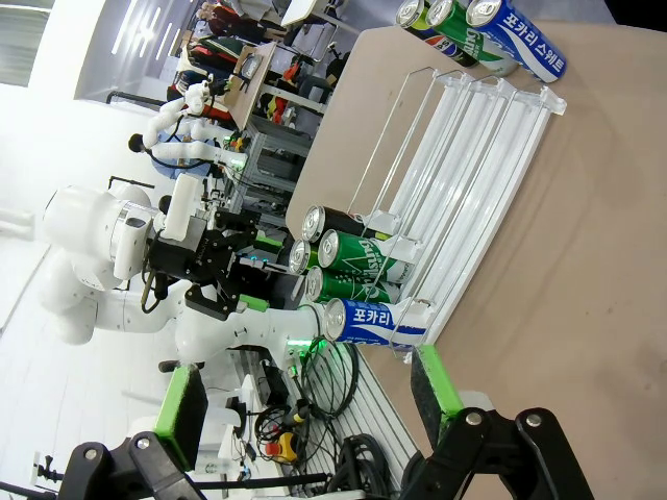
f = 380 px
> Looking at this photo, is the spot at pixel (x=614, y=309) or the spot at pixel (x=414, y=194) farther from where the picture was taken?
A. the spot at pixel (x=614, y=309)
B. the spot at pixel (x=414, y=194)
B.
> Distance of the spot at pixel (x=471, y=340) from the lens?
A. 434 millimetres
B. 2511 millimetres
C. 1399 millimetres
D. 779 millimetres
A.
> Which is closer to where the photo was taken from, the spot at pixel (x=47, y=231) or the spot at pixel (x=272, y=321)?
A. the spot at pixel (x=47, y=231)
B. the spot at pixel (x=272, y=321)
A.
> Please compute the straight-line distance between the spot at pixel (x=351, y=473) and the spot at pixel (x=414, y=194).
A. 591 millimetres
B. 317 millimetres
A.
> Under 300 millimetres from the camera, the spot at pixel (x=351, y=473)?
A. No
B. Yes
A.
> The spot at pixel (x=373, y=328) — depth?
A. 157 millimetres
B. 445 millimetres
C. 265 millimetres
B.
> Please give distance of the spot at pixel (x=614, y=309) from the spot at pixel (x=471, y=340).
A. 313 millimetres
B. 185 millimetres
B.
